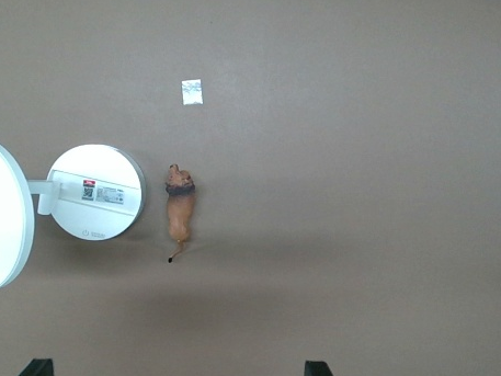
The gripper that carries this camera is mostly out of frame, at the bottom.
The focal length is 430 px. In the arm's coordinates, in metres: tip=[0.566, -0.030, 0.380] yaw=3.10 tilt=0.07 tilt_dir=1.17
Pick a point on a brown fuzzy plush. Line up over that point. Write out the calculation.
Brown fuzzy plush: pixel (180, 188)
Spot straight below the gripper: (206, 212)
Gap right in the picture ≈ -0.027 m
Gap up in the picture ≈ 0.040 m
Picture right, in the arm's axes = (cos(yaw), sin(yaw)) = (cos(3.10), sin(3.10)) = (-0.999, 0.042)
Picture up, in the arm's axes = (-sin(yaw), cos(yaw)) = (-0.042, -0.999)
Move = gap right · picture right + gap up · picture up = -0.027 · (-0.999, 0.042) + 0.040 · (-0.042, -0.999) = (0.025, -0.041) m
New position = tip + move = (0.566, -0.030) + (0.025, -0.041) = (0.591, -0.071) m
Length of the move = √(0.025² + (-0.041)²) = 0.048 m
Lined up already (within 0.02 m)? 0.048 ≥ 0.02, so no
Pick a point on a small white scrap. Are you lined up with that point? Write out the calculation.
Small white scrap: pixel (190, 87)
Spot straight below the gripper: (206, 212)
Gap right in the picture ≈ -0.018 m
Gap up in the picture ≈ 0.159 m
Picture right, in the arm's axes = (cos(yaw), sin(yaw)) = (cos(3.10), sin(3.10)) = (-0.999, 0.042)
Picture up, in the arm's axes = (-sin(yaw), cos(yaw)) = (-0.042, -0.999)
Move = gap right · picture right + gap up · picture up = -0.018 · (-0.999, 0.042) + 0.159 · (-0.042, -0.999) = (0.011, -0.160) m
New position = tip + move = (0.566, -0.030) + (0.011, -0.160) = (0.577, -0.190) m
Length of the move = √(0.011² + (-0.160)²) = 0.160 m
Lined up (within 0.02 m)? 0.160 ≥ 0.02, so no
